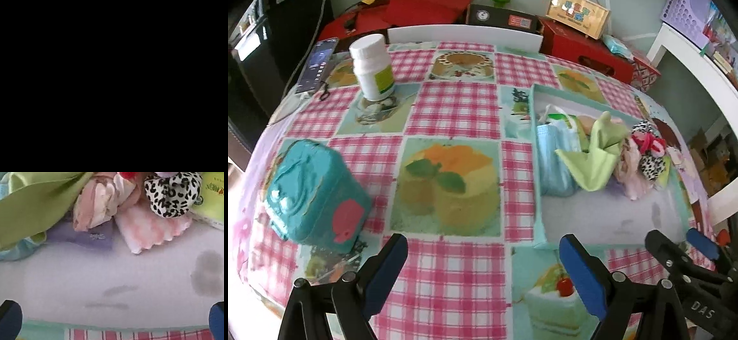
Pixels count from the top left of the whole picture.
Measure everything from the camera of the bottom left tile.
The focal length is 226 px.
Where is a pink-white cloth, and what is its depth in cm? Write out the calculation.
Position in the image: (150, 230)
Edge pixels: (144, 201), (164, 243)
Size in the image = sqrt((164 - 144)^2 + (243 - 201)^2) = 47 px
True size ≈ 4.2 cm
Depth = focal length * true size / size in the image = 226 * 4.2 / 47 = 20.2 cm
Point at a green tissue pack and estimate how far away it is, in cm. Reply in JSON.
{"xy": [218, 193], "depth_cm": 19.4}
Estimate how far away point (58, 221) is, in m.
0.196
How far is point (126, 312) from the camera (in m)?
0.176
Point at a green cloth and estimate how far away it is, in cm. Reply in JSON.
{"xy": [43, 183], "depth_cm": 16.8}
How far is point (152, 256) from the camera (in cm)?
19.9
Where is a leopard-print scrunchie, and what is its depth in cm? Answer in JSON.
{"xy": [177, 183], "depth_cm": 17.8}
